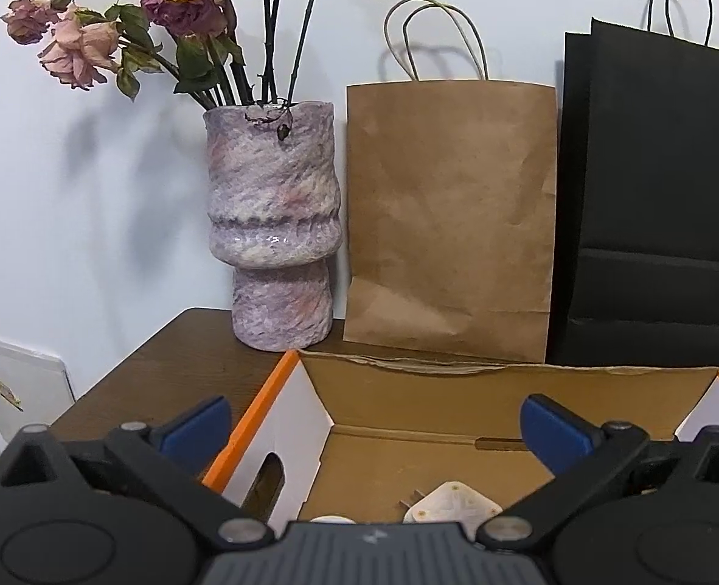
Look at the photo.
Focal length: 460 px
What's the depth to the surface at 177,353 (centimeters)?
about 45.5 cm
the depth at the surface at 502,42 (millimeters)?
about 406 mm
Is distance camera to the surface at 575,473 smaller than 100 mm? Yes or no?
yes
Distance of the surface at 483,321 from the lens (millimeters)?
about 429 mm
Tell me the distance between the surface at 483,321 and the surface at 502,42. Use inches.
about 11.5 in
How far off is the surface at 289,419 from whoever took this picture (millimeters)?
about 279 mm
